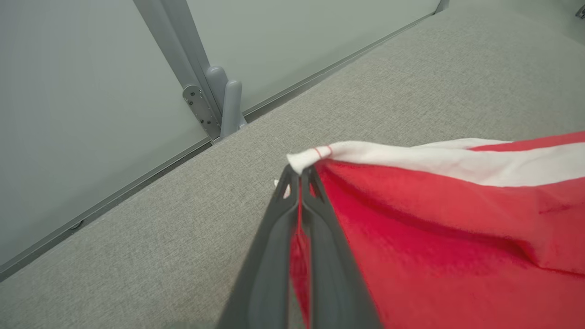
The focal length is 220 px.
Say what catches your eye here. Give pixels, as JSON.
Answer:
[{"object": "red garment", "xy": [457, 237]}]

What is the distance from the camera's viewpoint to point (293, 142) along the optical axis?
20.3 centimetres

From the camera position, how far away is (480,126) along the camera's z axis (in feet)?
0.667

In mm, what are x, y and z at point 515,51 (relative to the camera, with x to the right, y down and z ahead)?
(281, -135, 268)

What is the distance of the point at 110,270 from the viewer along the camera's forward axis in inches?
6.06

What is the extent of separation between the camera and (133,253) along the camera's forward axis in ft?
0.524

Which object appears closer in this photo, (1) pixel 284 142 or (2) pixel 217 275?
(2) pixel 217 275

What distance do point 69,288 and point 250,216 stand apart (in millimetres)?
138

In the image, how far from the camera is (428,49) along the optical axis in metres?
0.273

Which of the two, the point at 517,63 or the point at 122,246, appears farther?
the point at 517,63

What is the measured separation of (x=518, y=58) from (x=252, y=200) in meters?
0.355

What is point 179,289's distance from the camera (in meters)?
0.143

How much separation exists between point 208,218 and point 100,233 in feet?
0.290

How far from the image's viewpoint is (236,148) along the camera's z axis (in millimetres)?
208

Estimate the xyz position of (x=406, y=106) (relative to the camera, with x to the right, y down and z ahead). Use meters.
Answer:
(0.111, -0.051, 0.218)

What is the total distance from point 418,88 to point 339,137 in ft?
0.361

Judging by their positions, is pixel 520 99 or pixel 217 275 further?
pixel 520 99

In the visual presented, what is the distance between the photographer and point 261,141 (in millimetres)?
208
